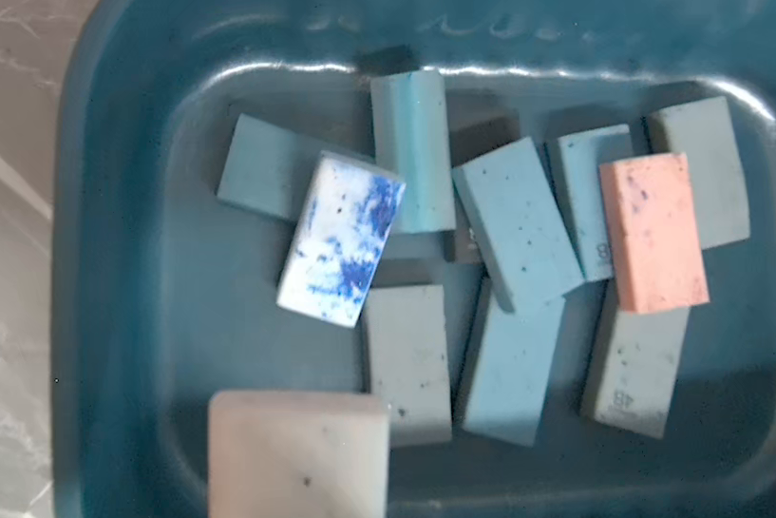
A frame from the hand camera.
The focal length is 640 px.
For a grab at the centre of this view, which way should the robot correct to get the pink eraser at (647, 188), right or left?
=> Right.
To move the pink eraser closer to the middle of the picture, which way would it have to go, left or right?
=> Left.
